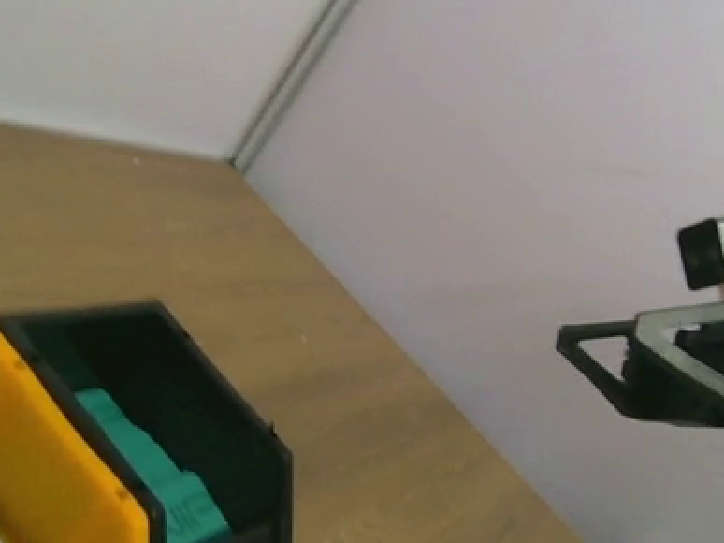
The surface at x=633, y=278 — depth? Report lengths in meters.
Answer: 0.78 meters
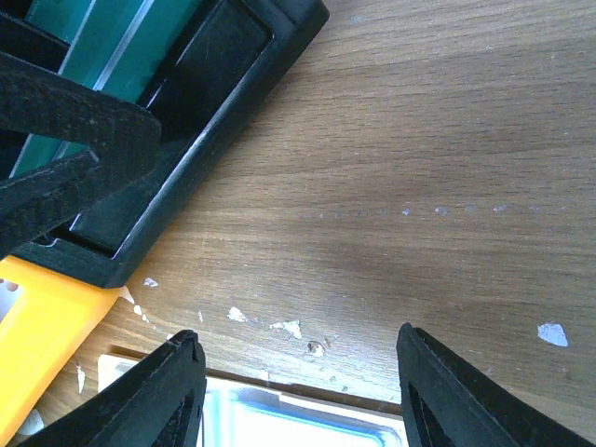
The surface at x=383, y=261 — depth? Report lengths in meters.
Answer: 0.12 meters
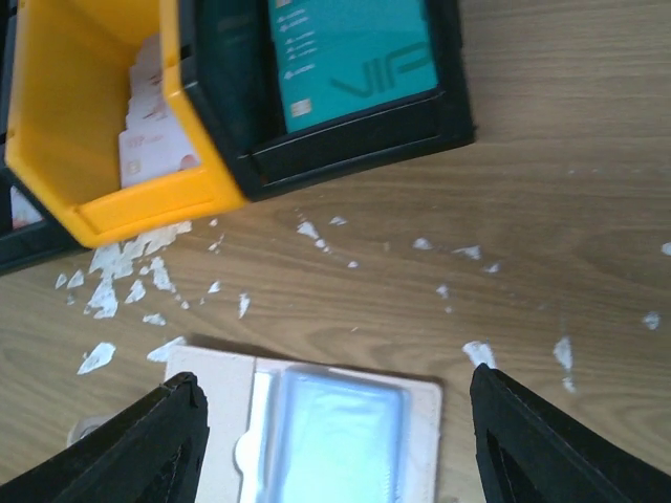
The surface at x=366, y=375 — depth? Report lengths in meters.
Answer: 0.21 meters
